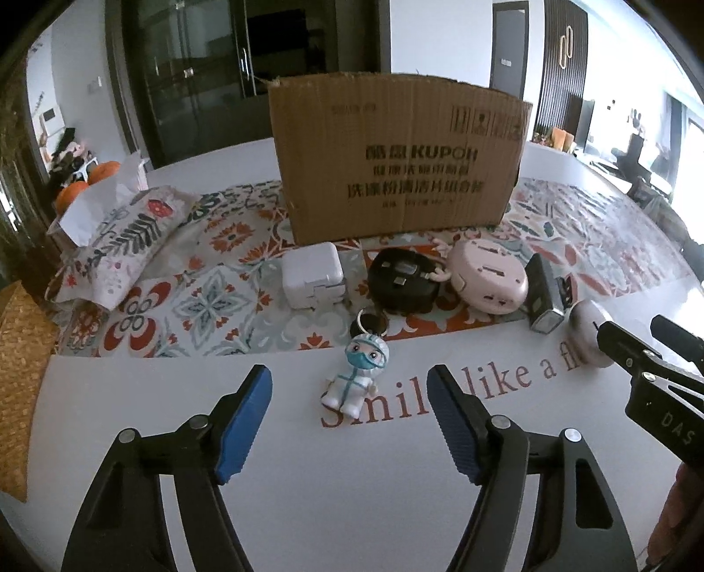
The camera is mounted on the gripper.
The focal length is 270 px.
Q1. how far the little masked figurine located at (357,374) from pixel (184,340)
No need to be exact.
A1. The distance is about 14cm.

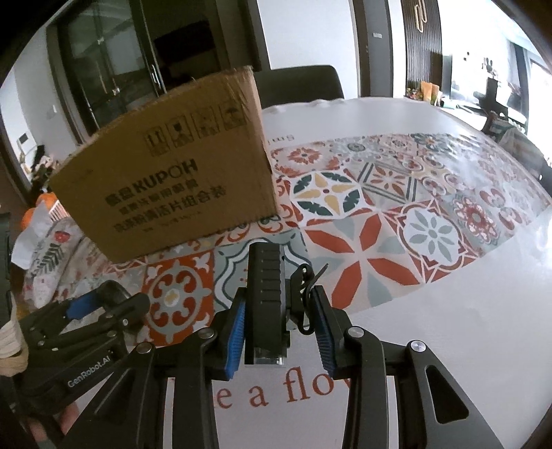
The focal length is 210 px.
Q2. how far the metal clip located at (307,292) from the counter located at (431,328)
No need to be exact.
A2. The distance is about 12cm.

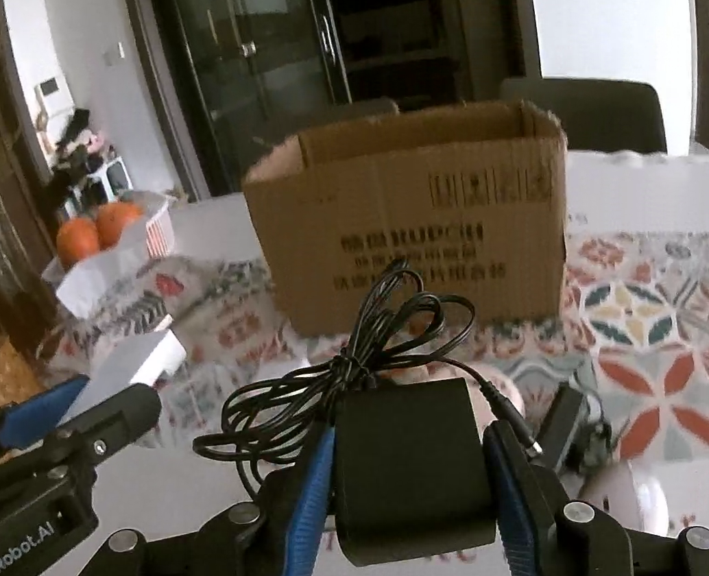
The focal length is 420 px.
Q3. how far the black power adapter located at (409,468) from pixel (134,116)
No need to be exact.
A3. The distance is about 209cm.

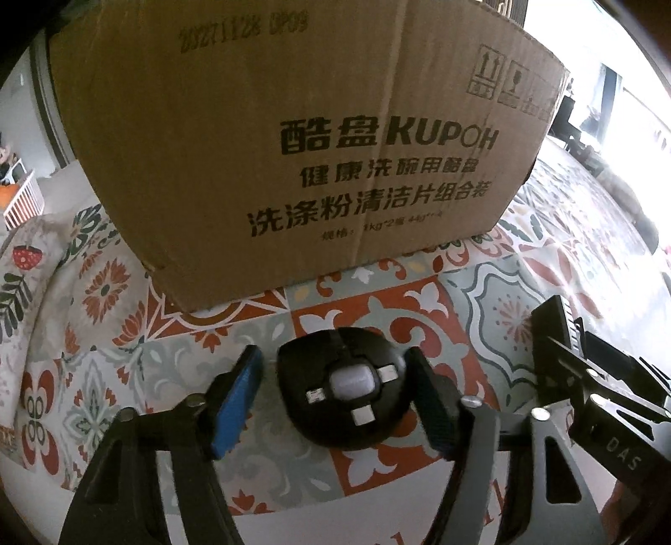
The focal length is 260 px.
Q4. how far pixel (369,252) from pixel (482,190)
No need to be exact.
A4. The distance is about 8cm.

